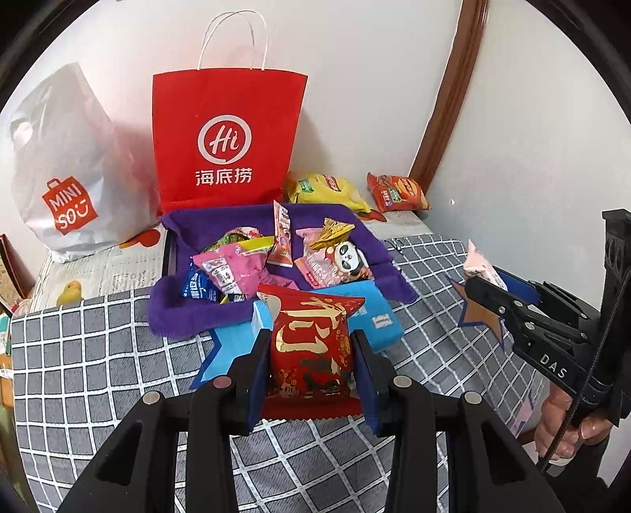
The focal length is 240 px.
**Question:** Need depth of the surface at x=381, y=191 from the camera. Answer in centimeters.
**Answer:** 57.6 cm

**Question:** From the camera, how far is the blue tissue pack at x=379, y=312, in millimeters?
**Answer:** 273 mm

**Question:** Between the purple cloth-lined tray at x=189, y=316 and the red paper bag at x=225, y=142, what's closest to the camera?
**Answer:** the purple cloth-lined tray

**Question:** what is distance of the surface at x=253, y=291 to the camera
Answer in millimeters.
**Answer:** 272 mm

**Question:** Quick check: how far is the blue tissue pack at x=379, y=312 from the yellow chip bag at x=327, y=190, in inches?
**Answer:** 12.6 in

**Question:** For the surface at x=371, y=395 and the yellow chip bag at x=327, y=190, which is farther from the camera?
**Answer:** the yellow chip bag at x=327, y=190

